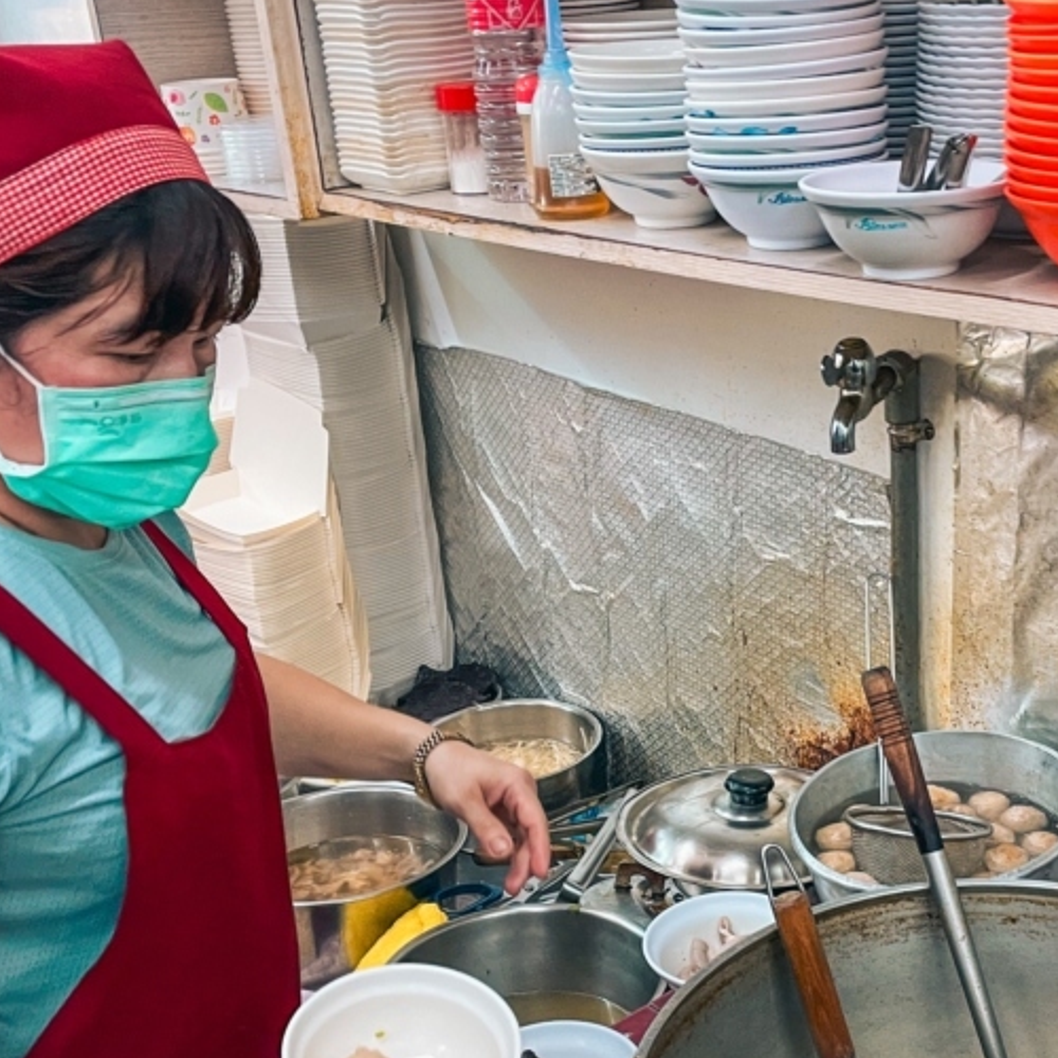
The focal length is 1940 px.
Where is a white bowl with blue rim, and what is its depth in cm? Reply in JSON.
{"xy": [407, 1040], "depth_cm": 116.3}
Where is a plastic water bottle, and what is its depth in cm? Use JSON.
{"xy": [500, 37], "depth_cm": 148.6}
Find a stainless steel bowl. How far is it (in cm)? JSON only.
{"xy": [955, 773], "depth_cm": 148.5}
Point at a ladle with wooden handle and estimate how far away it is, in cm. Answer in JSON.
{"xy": [949, 910], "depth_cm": 117.7}
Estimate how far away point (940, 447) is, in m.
1.49
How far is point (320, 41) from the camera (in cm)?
160.4
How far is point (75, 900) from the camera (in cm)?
107.4
